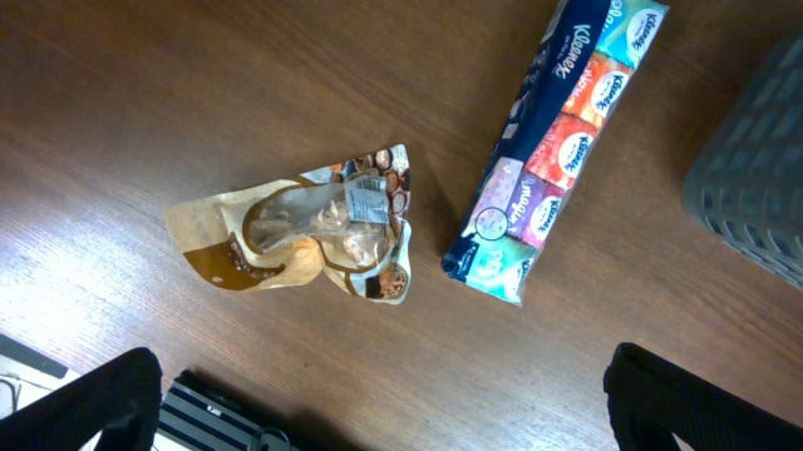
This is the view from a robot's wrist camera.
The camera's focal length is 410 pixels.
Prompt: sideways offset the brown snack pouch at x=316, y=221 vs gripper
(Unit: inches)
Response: left 3.0

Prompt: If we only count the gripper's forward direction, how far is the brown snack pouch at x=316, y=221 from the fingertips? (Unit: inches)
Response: 9.9

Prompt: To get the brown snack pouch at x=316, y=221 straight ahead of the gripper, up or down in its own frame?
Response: down

